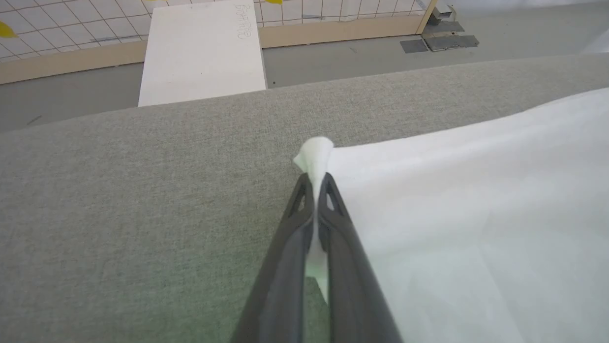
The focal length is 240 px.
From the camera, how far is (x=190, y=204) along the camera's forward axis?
0.13 m

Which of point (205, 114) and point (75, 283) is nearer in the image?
point (75, 283)

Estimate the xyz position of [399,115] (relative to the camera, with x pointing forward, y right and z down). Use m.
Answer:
(0.155, 0.061, -0.036)

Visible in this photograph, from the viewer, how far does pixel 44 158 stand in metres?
0.15

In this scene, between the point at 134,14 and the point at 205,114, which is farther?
the point at 134,14

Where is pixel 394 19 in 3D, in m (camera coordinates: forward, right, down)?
(0.630, 0.242, -0.408)

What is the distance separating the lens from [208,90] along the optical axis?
430 millimetres

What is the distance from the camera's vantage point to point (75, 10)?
0.50 m

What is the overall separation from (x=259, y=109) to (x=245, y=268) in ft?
0.32

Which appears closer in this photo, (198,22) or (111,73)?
(198,22)

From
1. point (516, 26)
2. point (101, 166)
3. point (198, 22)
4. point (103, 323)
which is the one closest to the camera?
point (103, 323)

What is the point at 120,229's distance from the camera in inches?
4.91

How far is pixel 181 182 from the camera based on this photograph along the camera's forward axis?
135mm

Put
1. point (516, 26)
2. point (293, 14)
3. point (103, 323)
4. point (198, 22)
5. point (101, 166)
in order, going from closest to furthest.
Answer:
point (103, 323), point (101, 166), point (198, 22), point (293, 14), point (516, 26)

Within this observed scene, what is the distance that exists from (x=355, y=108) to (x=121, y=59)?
767mm

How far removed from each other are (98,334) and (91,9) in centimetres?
70.5

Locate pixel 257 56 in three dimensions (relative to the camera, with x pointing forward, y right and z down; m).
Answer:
(0.459, -0.091, -0.221)

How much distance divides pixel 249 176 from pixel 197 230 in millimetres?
37

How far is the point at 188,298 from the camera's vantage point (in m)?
0.11

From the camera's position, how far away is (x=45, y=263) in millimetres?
118

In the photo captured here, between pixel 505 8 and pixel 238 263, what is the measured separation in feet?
3.67

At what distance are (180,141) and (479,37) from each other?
35.33 inches

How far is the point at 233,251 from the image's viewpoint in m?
0.12
